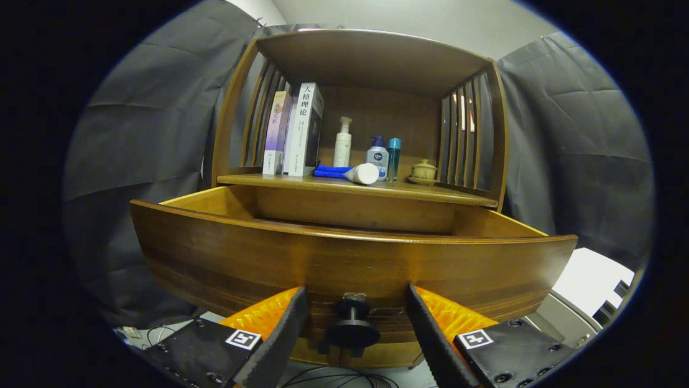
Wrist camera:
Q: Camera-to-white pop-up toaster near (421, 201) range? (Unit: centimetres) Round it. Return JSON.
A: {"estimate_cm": null}
Q: How far does the small lidded cup lie from the point of view of this shot? (Unit: centimetres) Round it. Return JSON.
A: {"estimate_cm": 55}
Q: Estimate the distance that separates the knob near (351, 329) and the surface at (280, 246). (Unit: centimetres) Round it. Return JSON.
A: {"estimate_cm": 8}
